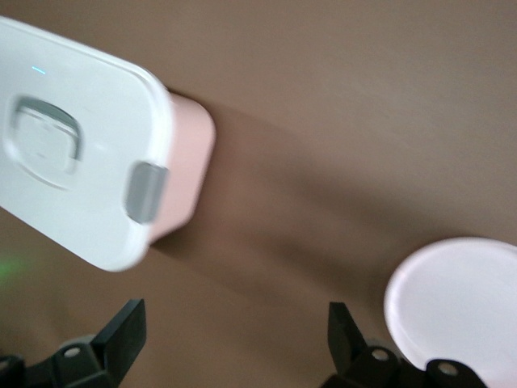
In the gripper frame, how far must I translate up or down so I'm aligned with the box at (80, 137)?
=> 10.2 centimeters up.
What lateral correction lines the TCP up with the empty pink plate at (460, 310)?
=> 25.0 centimeters to the right.
